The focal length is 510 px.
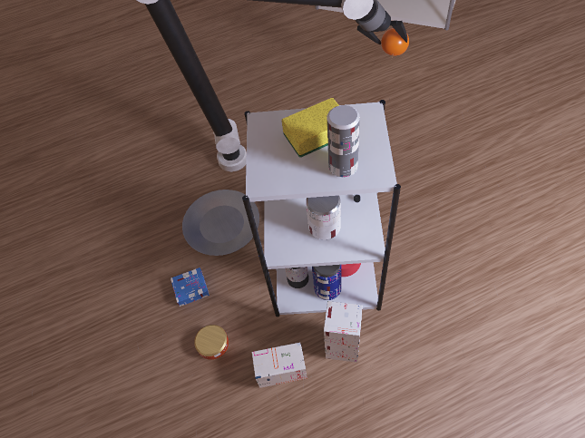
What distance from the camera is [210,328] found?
1.34 meters

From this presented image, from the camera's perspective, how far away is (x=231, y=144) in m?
1.57

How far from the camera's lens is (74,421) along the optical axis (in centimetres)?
127.4

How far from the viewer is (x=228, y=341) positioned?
1.34 metres

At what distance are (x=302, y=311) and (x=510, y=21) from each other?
1397 millimetres

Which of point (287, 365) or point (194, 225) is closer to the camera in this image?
point (287, 365)

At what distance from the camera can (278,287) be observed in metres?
1.41

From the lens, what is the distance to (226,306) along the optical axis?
1408mm

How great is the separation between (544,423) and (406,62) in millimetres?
1258

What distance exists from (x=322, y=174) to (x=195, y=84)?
59.7 cm

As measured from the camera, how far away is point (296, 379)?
4.180ft

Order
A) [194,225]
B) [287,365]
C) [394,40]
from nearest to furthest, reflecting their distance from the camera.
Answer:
[287,365]
[394,40]
[194,225]

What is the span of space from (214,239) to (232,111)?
52.2cm

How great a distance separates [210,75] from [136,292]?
88.6 centimetres

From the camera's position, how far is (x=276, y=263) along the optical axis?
115.0 centimetres

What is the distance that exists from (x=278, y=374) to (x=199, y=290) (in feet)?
1.12

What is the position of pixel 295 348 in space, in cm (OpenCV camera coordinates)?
(0.7, 31.4, 124.3)

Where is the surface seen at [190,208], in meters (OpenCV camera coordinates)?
(-0.314, -0.033, 1.575)

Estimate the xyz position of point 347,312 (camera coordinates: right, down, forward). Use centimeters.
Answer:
(12.5, 21.2, 116.4)

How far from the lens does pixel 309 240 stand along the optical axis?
1.18 meters

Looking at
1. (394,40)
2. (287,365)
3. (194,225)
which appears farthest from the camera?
(194,225)
